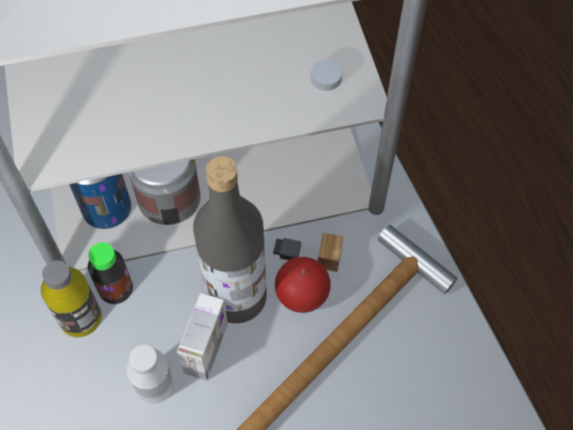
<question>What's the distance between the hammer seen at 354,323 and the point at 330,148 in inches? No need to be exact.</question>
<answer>11 in</answer>
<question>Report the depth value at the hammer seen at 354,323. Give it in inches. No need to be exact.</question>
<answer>41 in</answer>
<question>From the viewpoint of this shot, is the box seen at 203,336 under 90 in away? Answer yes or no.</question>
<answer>yes</answer>
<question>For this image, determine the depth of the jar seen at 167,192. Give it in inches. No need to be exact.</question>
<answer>41 in</answer>
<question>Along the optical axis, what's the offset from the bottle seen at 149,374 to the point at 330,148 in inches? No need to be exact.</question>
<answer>9 in</answer>
